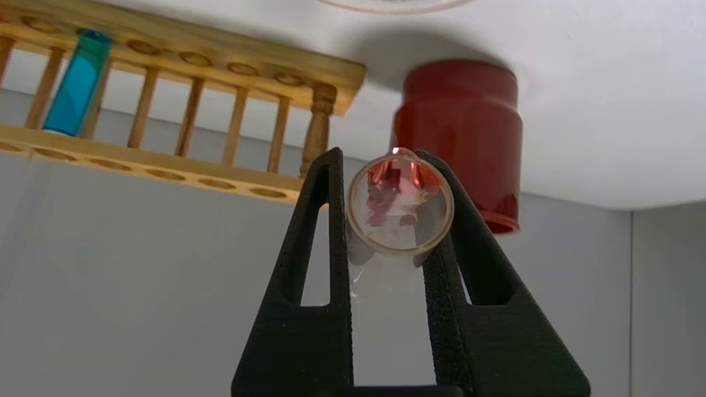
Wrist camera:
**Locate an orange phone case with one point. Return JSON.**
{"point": null}

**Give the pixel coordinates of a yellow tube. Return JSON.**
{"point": null}

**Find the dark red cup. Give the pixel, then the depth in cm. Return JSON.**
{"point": [460, 136], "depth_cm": 24.3}

